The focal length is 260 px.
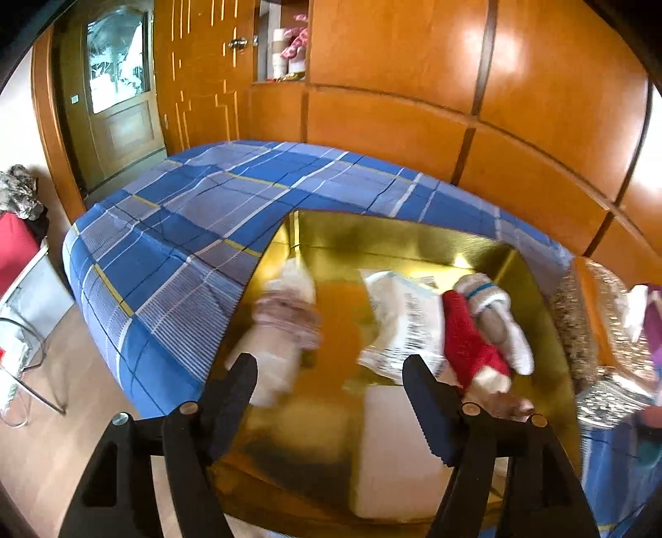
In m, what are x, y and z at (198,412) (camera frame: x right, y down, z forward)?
(-0.041, 0.039, 0.066)

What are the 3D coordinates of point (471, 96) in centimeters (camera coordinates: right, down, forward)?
(26.9, -36.4, 32.1)

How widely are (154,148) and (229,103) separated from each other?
2.391 metres

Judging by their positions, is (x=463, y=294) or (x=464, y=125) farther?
(x=464, y=125)

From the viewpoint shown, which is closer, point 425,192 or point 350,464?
point 350,464

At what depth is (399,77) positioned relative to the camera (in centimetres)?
36.1

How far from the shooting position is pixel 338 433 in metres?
0.164

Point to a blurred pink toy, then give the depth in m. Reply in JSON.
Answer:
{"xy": [285, 318], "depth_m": 0.174}

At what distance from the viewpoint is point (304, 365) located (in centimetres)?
20.0

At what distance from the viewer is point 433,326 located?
18.3 centimetres

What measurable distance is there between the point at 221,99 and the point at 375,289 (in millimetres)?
1339

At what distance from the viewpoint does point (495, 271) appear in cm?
27.3

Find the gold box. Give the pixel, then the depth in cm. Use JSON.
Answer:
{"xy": [534, 290], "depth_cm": 20.3}

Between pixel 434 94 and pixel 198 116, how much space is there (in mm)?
1321

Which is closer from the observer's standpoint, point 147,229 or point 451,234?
point 451,234

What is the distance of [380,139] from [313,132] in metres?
0.174

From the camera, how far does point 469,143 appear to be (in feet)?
1.277

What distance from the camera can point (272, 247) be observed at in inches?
8.95

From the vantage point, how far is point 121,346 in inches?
7.88
